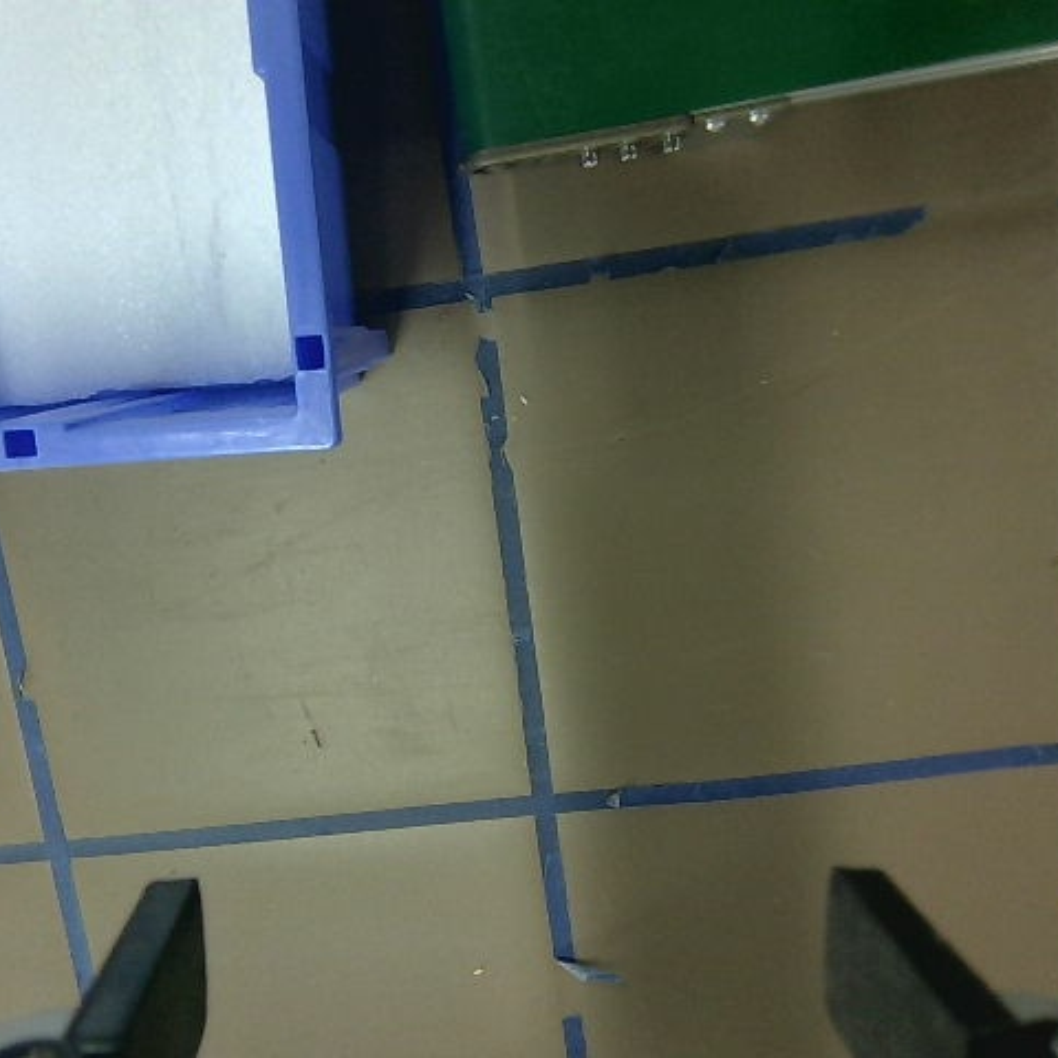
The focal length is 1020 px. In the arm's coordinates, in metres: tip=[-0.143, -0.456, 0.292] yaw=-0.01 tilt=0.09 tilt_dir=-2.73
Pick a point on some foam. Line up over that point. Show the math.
Foam: at (91, 133)
Where the gripper would land: (512, 563)
Offset right in the image ≈ -0.161 m
Offset up in the image ≈ 0.177 m
Image right, in the arm's axes = (cos(yaw), sin(yaw)) = (cos(-0.01), sin(-0.01)) = (1.000, -0.010)
Image up, in the arm's axes = (-sin(yaw), cos(yaw)) = (0.010, 1.000)
Move = offset right × image right + offset up × image up = -0.161 × (1.000, -0.010) + 0.177 × (0.010, 1.000) = (-0.159, 0.179) m
Target = tip + move = (-0.143, -0.456) + (-0.159, 0.179) = (-0.302, -0.277) m
Distance to move = √((-0.159)² + 0.179²) = 0.239 m
Already lined up (within 0.02 m)? 0.239 ≥ 0.02, so no
